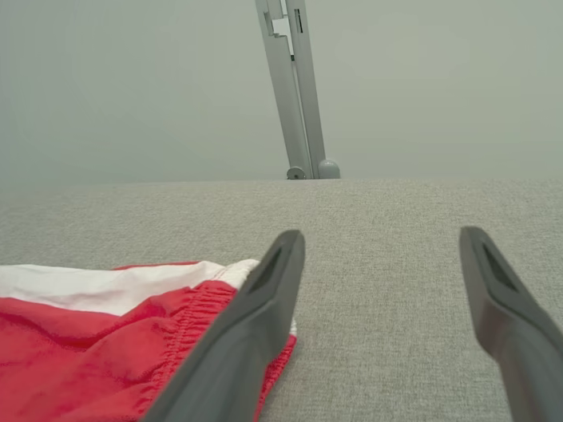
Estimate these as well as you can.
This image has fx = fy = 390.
How far off is point (89, 82) from whoever took this picture in millimetres? Reply in plain English. Answer: The depth is 785mm.
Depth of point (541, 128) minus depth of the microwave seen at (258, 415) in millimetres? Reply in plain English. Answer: There isn't a microwave in this view.
Between point (61, 149) and point (61, 371), what's closest to the camera? Reply in plain English. Answer: Point (61, 371) sits closer.
